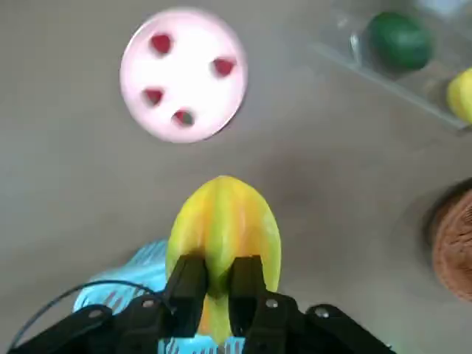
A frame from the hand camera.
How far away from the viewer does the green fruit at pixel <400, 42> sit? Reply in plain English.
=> The camera is separated from the green fruit at pixel <400, 42> by 381 millimetres.
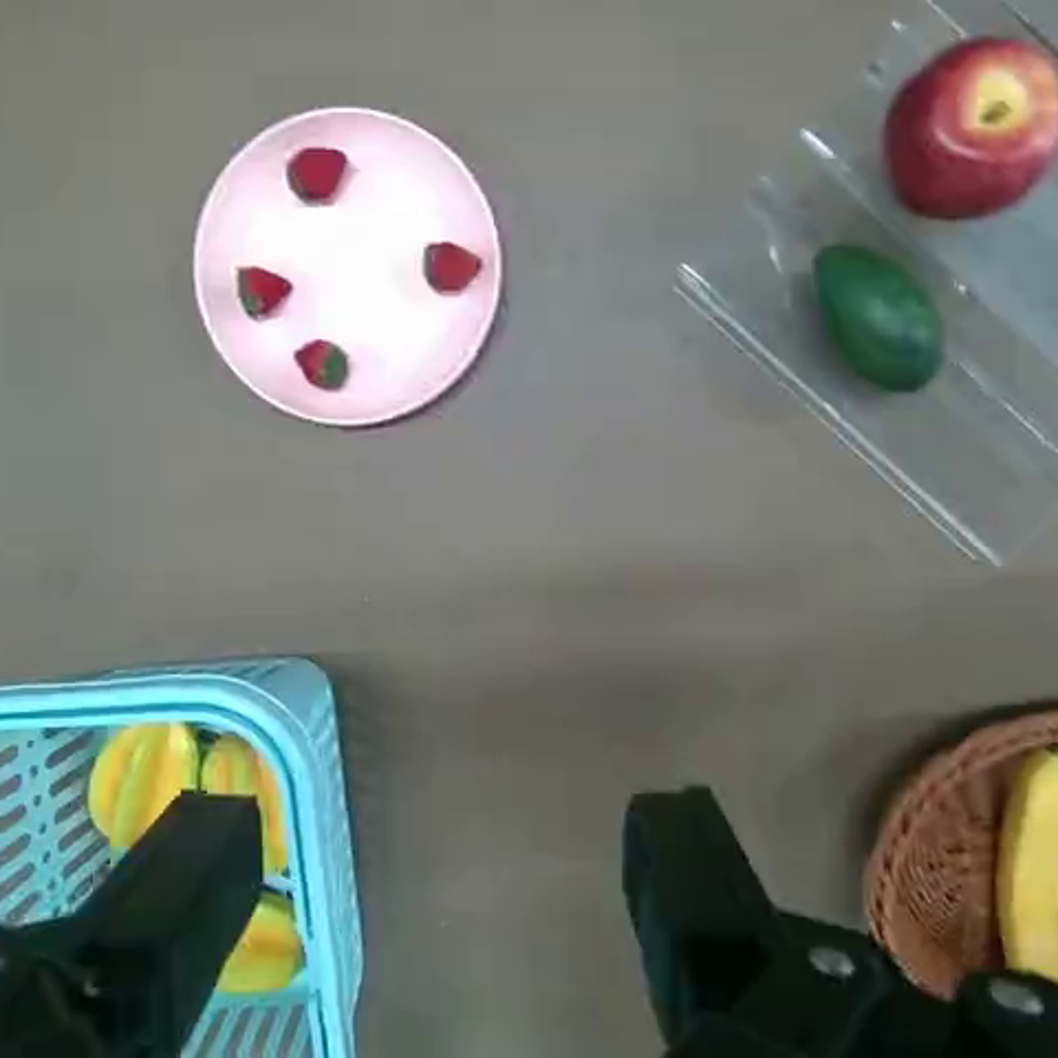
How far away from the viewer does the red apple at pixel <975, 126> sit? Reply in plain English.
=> The camera is separated from the red apple at pixel <975, 126> by 391 millimetres.
